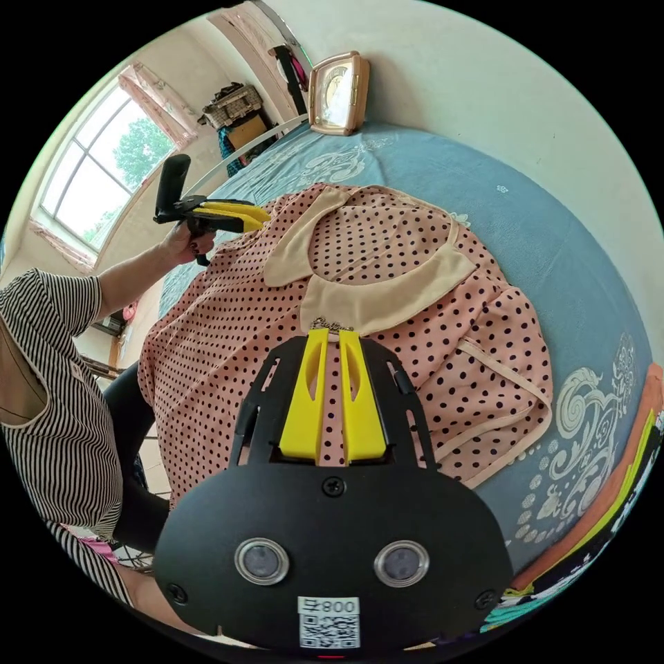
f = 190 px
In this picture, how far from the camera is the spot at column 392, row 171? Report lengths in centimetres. It's about 27.3 cm away.
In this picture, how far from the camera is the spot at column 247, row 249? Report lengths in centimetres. It's about 32.1 cm away.
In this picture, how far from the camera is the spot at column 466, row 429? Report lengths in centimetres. It's about 13.8 cm away.
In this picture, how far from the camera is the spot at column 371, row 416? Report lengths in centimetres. It's about 7.1 cm away.
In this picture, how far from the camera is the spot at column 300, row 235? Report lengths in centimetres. It's about 27.2 cm away.
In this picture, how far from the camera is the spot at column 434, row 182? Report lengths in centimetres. It's about 23.4 cm away.
